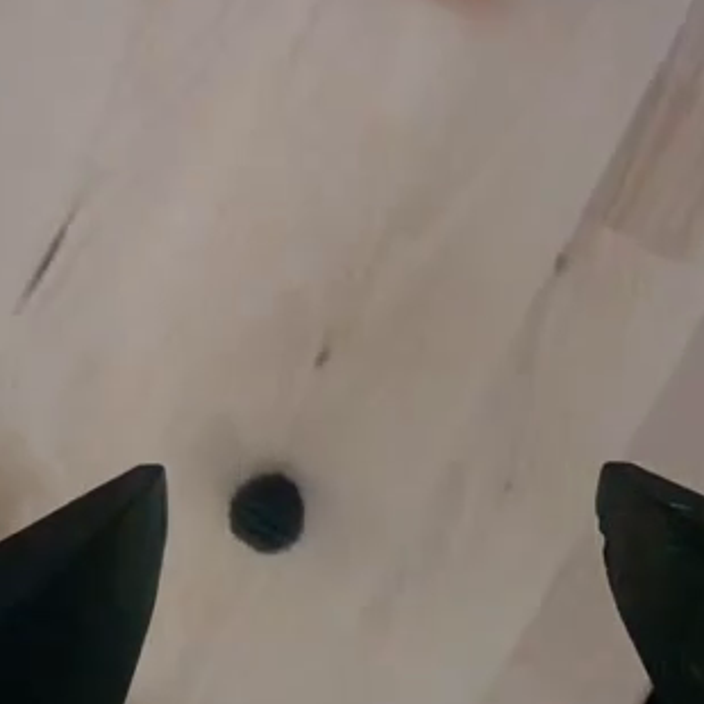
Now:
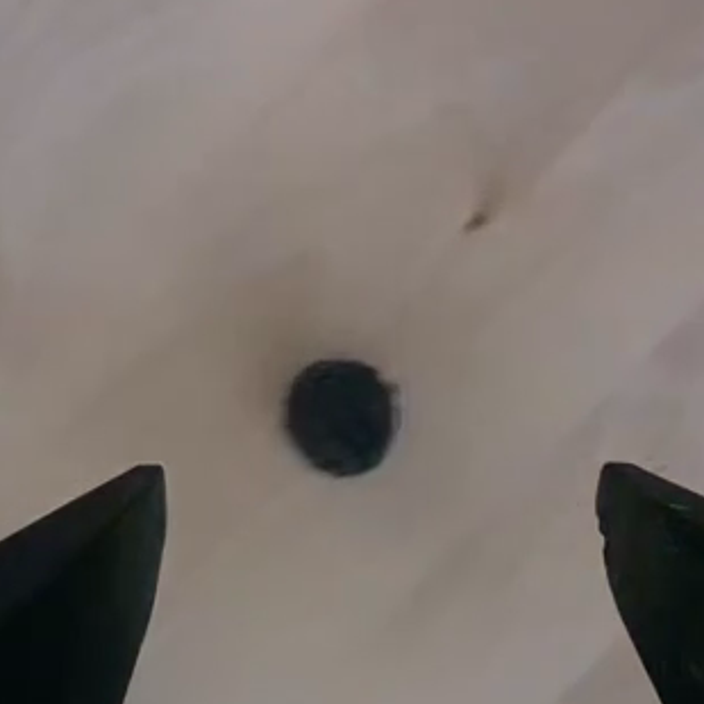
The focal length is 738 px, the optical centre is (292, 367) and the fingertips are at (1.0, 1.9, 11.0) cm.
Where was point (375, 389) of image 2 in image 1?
[287, 487]
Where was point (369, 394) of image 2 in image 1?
[282, 492]
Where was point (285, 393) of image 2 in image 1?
[229, 507]
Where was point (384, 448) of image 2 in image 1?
[302, 528]
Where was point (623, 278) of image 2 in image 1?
[436, 364]
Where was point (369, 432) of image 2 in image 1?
[287, 519]
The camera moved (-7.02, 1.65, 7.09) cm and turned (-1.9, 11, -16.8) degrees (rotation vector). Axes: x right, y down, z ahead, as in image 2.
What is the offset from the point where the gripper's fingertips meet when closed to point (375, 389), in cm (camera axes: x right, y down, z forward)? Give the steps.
Match in image 1: (287, 487)
Lens distortion: small
Without the rotation = (287, 487) rotated by (1.9, -11, 16.8) degrees = (114, 437)
Shift in x = 114 - 375 = -261 px
Pixels from centre = 114 - 292 = -178 px
Depth = (focal length · move right - pixels from centre · move ahead) / shift = (738 · (-7.02) - (-178) · 7.09) / (-261) = (-5180.76 - (-1262.02)) / (-261) = -3918.74 / (-261) = 15.0 cm
Right of the camera = (x - centre x) · depth / focal length = (375 - 292) · 15.0 / 738 = 1.7 cm
Down from the camera = (y - centre y) · depth / focal length = (389 - 367) · 15.0 / 738 = 0.4 cm
From the fingertips = (right, down, depth) - fingertips = (1.7, 0.4, 15.0) - (1.0, 1.9, 11.0) = (0.7, -1.5, 4.0) cm
Between the fingers? no
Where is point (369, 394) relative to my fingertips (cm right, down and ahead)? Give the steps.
Match in image 1: (282, 492)
Lens distortion: small
Without the rotation = (282, 492) rotated by (1.9, -11, 16.8) degrees = (107, 441)
Shift in x = 107 - 369 = -262 px
Pixels from centre = 107 - 292 = -185 px
Depth = (focal length · move right - pixels from centre · move ahead) / shift = (738 · (-7.02) - (-185) · 7.09) / (-262) = (-5180.76 - (-1311.65)) / (-262) = -3869.11 / (-262) = 14.8 cm
Right of the camera = (x - centre x) · depth / focal length = (369 - 292) · 14.8 / 738 = 1.5 cm
Down from the camera = (y - centre y) · depth / focal length = (394 - 367) · 14.8 / 738 = 0.5 cm
From the fingertips = (right, down, depth) - fingertips = (1.5, 0.5, 14.8) - (1.0, 1.9, 11.0) = (0.5, -1.4, 3.8) cm
Between the fingers? no
